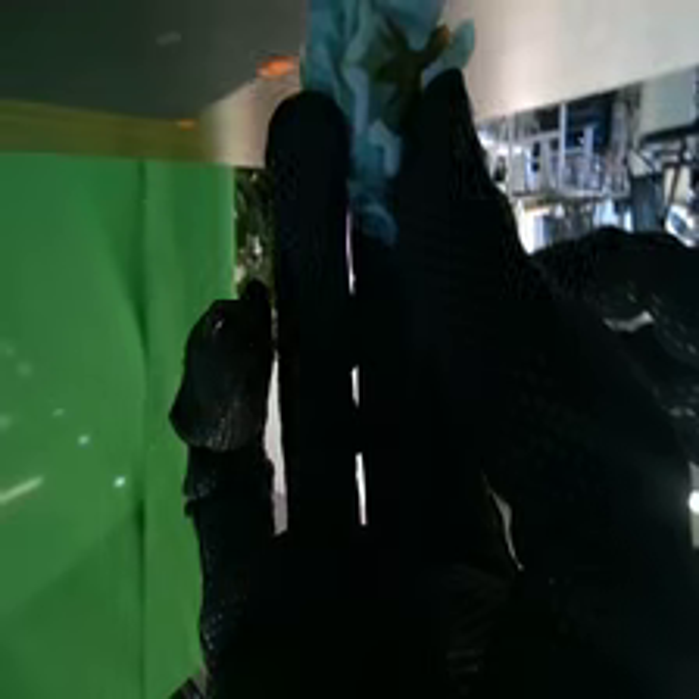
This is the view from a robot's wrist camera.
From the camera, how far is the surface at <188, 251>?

approximately 1.242 metres

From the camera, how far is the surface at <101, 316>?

approximately 1.063 metres

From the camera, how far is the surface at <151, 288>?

approximately 1.171 metres

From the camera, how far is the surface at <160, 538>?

approximately 1.215 metres

